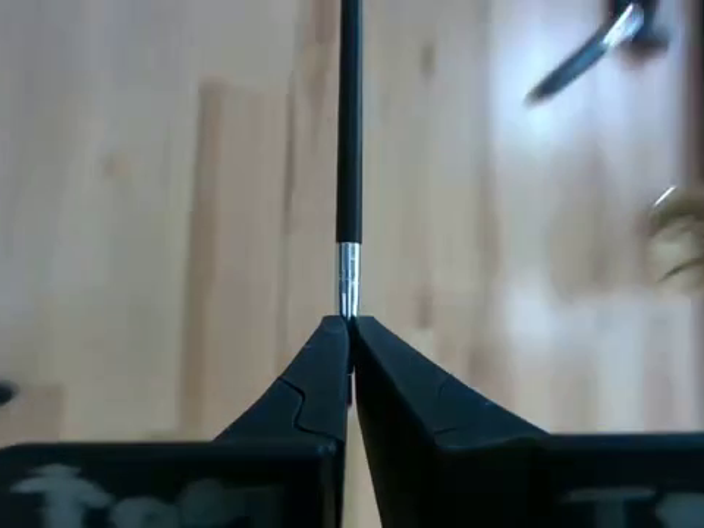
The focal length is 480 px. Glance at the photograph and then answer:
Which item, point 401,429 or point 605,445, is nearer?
point 605,445

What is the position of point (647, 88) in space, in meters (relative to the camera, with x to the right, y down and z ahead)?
(0.222, -0.132, 0.374)

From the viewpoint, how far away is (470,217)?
282 millimetres

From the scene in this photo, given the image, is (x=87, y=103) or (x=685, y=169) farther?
(x=685, y=169)

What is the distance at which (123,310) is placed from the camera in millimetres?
190

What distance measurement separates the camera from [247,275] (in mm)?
216

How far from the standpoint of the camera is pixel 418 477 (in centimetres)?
6.6

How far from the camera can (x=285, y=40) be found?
0.763ft

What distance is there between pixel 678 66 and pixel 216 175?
0.388m

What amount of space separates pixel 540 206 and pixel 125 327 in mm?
252

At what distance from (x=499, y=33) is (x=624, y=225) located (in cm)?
16.0

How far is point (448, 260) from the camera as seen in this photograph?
0.892 ft

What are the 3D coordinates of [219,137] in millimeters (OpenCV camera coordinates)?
(-61, -58, 214)

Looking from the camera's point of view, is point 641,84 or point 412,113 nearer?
point 412,113

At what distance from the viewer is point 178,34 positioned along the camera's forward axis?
0.681 ft

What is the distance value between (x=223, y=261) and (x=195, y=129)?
6.1 centimetres

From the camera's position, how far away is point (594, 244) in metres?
0.333
